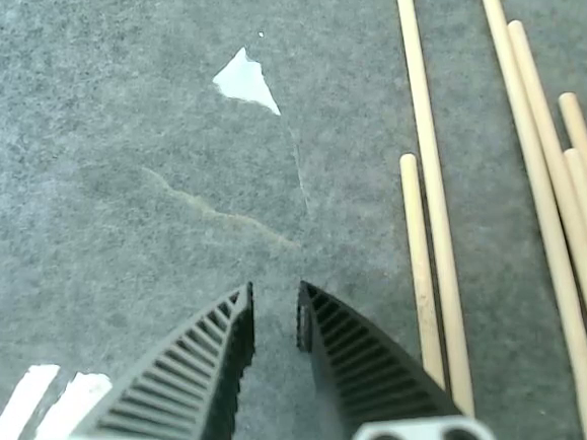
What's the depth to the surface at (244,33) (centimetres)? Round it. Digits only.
19
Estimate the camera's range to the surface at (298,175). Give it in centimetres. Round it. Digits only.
17
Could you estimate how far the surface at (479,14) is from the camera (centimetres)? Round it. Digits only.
18
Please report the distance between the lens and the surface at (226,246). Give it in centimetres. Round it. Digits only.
16
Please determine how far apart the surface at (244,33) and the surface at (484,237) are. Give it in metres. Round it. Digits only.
0.12
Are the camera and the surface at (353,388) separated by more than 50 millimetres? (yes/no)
Yes
